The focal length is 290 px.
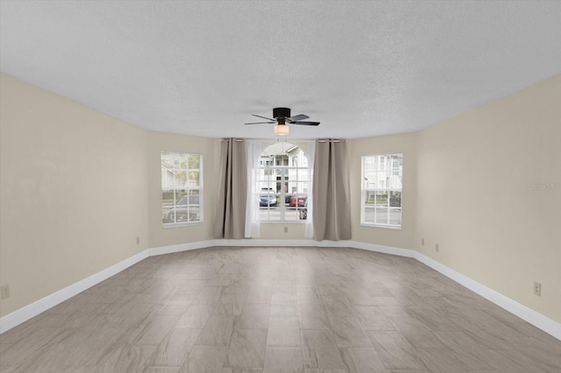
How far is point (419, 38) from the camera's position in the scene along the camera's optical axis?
2051 millimetres

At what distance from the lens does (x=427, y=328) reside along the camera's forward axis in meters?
2.95

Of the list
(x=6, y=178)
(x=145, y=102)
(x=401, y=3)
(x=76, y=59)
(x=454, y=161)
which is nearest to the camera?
(x=401, y=3)

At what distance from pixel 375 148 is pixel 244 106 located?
141 inches

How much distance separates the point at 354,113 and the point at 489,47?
6.98 ft

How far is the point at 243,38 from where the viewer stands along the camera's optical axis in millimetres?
2084

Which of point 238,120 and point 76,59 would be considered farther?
point 238,120

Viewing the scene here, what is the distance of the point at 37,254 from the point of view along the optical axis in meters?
3.23

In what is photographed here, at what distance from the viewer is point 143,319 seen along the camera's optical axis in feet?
10.3

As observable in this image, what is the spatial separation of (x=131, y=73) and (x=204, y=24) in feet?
4.01

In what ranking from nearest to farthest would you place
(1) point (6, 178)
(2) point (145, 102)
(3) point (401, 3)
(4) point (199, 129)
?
(3) point (401, 3) < (1) point (6, 178) < (2) point (145, 102) < (4) point (199, 129)

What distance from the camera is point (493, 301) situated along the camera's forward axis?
11.9 feet

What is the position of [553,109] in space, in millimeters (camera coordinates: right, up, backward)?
(2685, 763, -2883)

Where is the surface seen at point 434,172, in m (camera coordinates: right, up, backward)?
(2.70, 0.25, -5.14)

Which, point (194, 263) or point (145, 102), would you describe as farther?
point (194, 263)

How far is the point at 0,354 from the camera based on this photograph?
98.0 inches

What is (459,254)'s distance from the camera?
4.36 metres

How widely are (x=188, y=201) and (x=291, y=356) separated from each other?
4.73 metres

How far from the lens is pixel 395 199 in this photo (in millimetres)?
6180

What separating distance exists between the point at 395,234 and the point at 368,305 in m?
2.91

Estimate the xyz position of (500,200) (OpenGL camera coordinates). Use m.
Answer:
(2.67, -0.18, -3.56)

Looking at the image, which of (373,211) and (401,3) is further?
(373,211)

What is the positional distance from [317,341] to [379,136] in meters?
4.72
